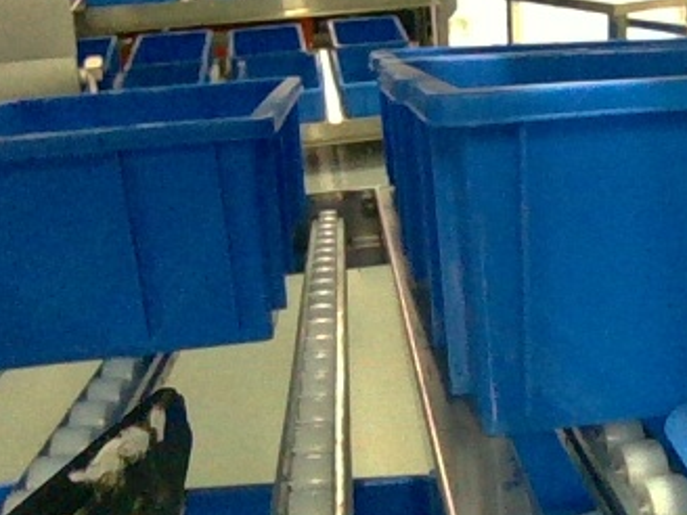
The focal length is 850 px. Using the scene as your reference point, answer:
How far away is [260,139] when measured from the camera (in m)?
0.618

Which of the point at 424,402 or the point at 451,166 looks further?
the point at 424,402

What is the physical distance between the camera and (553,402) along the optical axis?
0.407m

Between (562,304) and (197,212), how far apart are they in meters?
0.313

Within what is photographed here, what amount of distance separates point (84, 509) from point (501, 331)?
0.327 meters

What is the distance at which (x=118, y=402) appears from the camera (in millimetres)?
992

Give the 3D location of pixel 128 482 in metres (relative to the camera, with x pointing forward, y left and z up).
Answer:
(0.088, 0.021, -0.022)

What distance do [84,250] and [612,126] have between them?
1.317 ft

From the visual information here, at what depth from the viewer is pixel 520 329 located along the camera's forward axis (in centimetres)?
39.3

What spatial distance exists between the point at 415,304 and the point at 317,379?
0.091 meters

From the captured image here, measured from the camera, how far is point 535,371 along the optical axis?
40.1cm

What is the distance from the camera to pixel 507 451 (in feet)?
1.308

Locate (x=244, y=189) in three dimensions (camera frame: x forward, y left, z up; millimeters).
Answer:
(619, 69, 49)

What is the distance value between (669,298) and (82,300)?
16.57 inches

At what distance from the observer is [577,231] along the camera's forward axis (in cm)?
37.9

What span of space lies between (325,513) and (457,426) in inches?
3.03

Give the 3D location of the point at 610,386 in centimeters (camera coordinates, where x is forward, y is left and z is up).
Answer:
(40.4, -13.1, -6.3)

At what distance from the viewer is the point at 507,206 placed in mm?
374

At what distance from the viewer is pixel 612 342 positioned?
1.300 ft

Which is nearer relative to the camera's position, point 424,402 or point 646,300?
point 646,300
